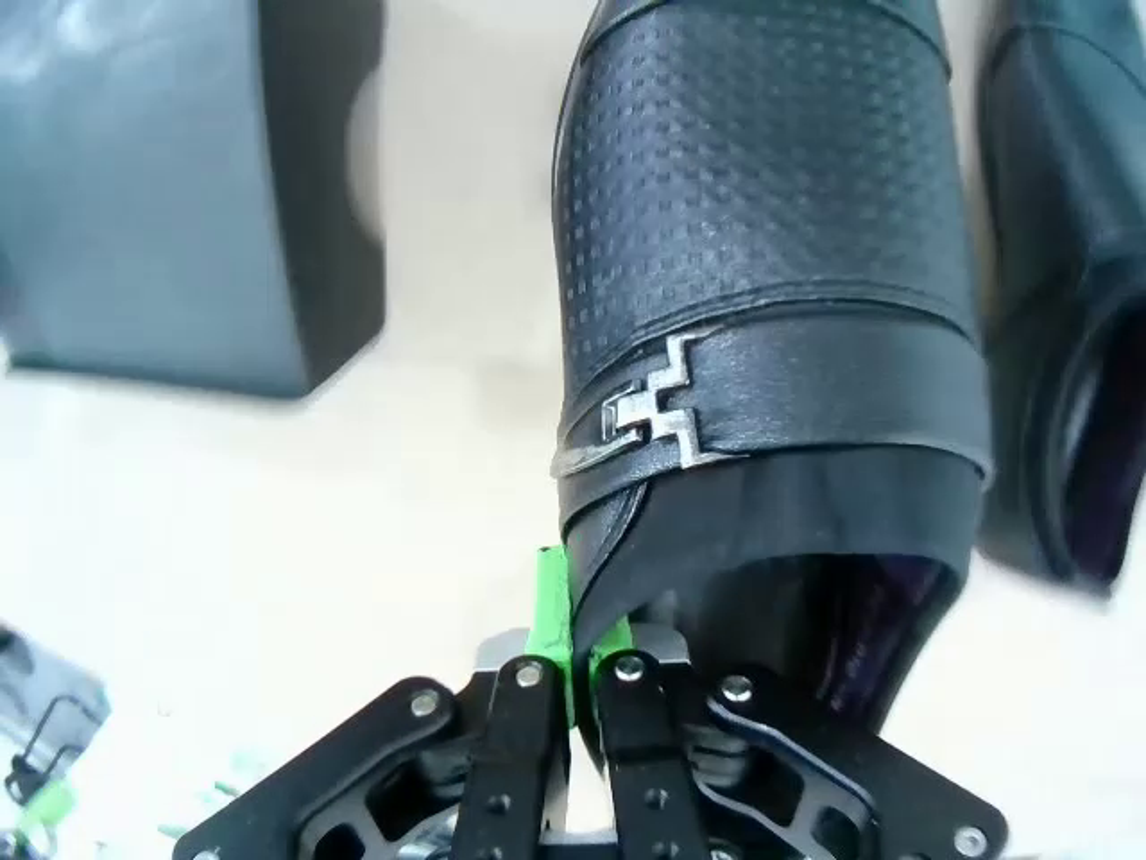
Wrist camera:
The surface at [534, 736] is 19.0 cm above the table.
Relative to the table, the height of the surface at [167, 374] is 5.9 cm.
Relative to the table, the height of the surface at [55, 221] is 7.4 cm.
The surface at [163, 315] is 6.3 cm above the table.
